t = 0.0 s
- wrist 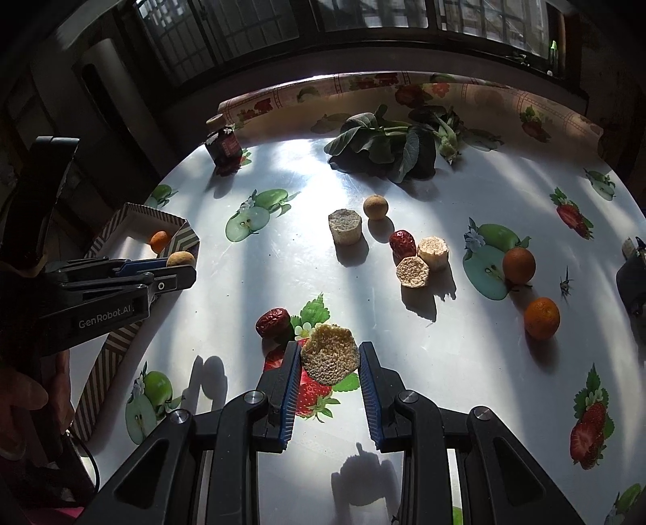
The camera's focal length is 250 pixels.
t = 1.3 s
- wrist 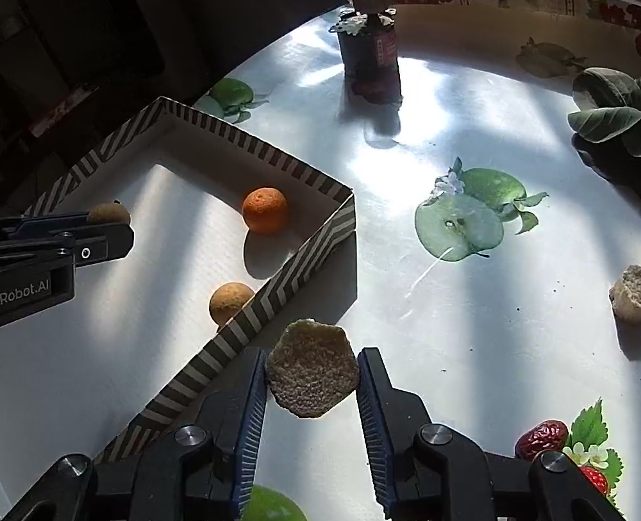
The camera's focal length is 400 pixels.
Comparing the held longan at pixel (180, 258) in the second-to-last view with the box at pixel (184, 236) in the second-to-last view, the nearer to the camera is the held longan.
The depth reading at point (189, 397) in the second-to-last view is 0.181 m.
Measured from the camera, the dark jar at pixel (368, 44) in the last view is 0.328 m away.
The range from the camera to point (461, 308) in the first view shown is 0.175 m.
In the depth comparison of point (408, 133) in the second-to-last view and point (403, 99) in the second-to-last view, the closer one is point (408, 133) in the second-to-last view.
